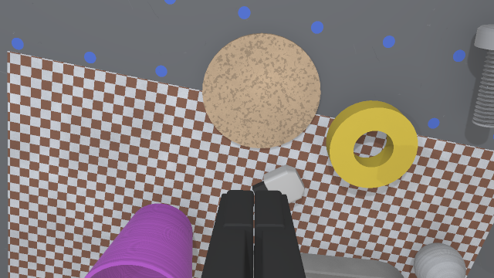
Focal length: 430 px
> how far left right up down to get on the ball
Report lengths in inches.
right: 6.2 inches, down: 6.1 inches
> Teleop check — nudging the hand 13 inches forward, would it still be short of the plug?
nope
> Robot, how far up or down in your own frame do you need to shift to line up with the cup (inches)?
down: 4.4 inches
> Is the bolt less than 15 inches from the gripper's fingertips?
yep
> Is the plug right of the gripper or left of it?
right
